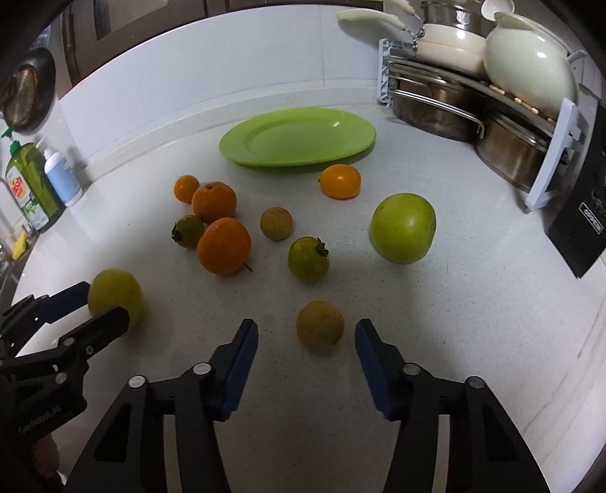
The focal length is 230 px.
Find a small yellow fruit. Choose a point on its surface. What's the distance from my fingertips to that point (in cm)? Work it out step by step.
Where the fingertips would meet: pixel (308, 324), depth ≈ 12.9 cm
Small yellow fruit: pixel (320, 324), depth ≈ 11.9 cm
Forward = object depth − fingertip depth = 11.9 − 12.9 = -1.0 cm
Right of the fingertips ≈ 0.7 cm
Down from the fingertips ≈ -0.3 cm
Distance = √(forward² + right² + down²) = √((-1.0)² + 0.7² + (-0.3)²) = 1.3 cm
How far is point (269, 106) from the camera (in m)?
0.398
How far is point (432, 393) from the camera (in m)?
0.059
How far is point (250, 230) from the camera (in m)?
0.199
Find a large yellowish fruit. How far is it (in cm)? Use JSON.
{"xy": [114, 286], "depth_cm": 12.0}
